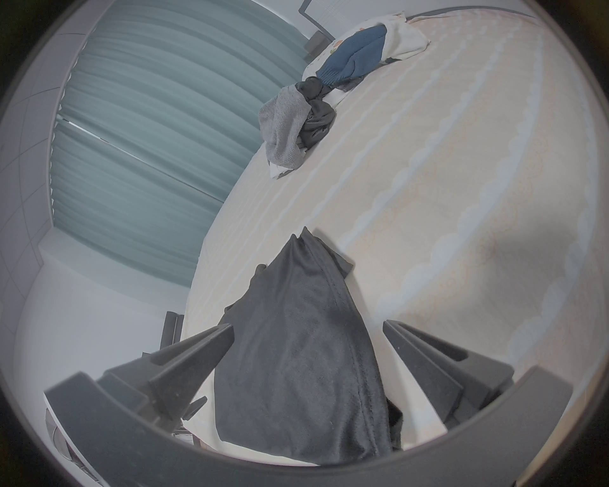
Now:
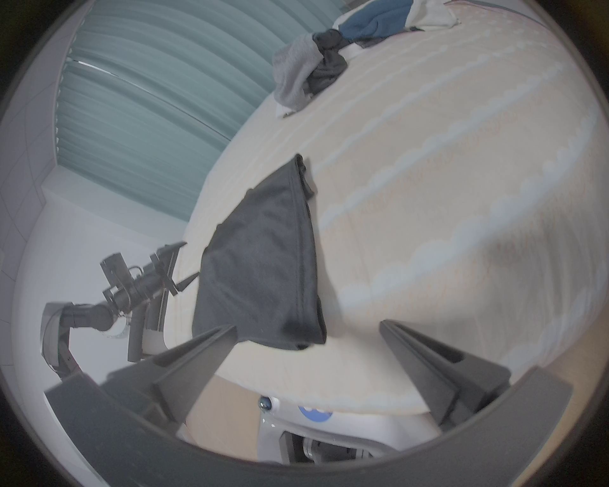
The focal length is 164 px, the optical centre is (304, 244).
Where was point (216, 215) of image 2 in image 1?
[221, 289]
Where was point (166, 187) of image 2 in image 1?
[164, 253]
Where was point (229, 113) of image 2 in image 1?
[219, 176]
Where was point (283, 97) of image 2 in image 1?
[277, 156]
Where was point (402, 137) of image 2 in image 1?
[450, 191]
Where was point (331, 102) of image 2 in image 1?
[335, 155]
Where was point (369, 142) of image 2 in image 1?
[410, 201]
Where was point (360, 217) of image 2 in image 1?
[434, 306]
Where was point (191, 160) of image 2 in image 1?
[186, 225]
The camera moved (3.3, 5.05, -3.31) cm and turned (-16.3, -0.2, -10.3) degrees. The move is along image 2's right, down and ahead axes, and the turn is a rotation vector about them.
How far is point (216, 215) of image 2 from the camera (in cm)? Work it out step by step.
Match in image 1: (221, 289)
Lens distortion: too large to triangulate
Depth by eye ≈ 46.1 cm
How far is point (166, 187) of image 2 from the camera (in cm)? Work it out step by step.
Match in image 1: (164, 253)
Lens distortion: too large to triangulate
Depth by eye ≈ 168.0 cm
